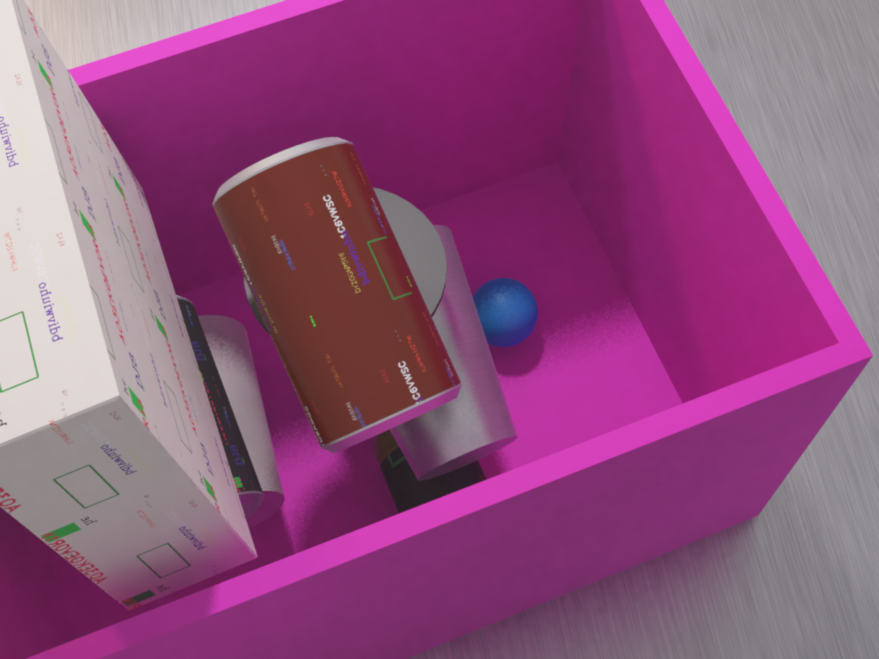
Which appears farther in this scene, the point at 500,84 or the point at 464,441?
the point at 500,84

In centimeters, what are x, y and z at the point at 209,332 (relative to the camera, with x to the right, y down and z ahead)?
(-12.2, 0.2, 71.3)

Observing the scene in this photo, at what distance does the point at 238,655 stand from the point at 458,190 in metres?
0.350

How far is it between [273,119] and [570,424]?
0.241 metres

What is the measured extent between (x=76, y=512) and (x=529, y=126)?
1.343 ft

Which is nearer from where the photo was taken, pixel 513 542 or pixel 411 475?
pixel 513 542

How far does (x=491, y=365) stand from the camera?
67.9cm

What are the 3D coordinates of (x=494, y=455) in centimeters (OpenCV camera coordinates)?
(3.1, 7.1, 76.3)

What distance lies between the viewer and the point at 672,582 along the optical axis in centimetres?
73.5

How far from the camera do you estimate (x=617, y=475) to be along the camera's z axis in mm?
560

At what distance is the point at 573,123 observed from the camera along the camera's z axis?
78.6 centimetres

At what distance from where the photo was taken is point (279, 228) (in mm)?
551

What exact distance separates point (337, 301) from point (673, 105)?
197 mm

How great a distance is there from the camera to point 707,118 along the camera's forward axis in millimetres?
601

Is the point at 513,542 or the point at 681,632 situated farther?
the point at 681,632

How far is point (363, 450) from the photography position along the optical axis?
764mm

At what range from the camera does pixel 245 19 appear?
0.623 m

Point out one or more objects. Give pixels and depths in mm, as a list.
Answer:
- can (336, 292): 549 mm
